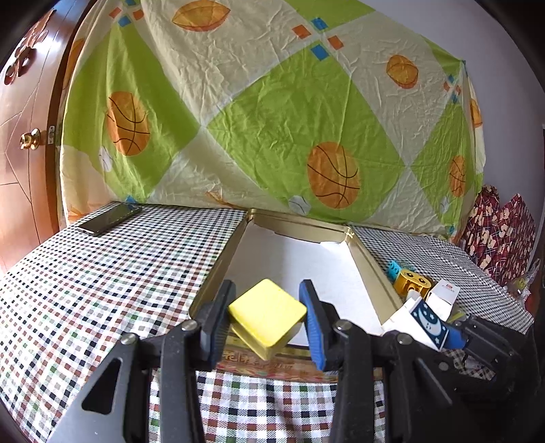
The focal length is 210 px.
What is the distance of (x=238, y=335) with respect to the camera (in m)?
0.096

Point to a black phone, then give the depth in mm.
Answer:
(109,218), 340 mm

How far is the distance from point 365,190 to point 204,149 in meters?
0.411

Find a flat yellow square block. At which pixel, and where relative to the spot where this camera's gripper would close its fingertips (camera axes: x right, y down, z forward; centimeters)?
[267, 315], offset (0.1, 0.3, -4.0)

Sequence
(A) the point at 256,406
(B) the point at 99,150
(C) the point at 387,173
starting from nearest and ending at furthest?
(A) the point at 256,406, (B) the point at 99,150, (C) the point at 387,173

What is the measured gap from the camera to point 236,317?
0.297ft

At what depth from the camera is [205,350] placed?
2.67 inches

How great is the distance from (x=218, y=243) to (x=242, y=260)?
0.078 metres

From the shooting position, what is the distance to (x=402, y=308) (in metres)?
0.104

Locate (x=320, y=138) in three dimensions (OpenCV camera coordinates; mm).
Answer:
(123, -214, 428)

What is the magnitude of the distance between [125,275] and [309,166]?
41.8cm

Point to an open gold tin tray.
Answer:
[218,269]

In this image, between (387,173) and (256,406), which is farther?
(387,173)

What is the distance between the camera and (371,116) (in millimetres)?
415

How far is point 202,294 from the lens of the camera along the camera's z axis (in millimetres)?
159

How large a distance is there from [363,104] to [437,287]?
437 mm

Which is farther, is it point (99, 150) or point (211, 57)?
point (99, 150)

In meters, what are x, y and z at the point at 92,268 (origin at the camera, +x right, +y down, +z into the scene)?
(-0.238, 0.049, 0.208)

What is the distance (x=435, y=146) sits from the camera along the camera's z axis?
0.457m

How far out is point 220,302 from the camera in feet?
0.307
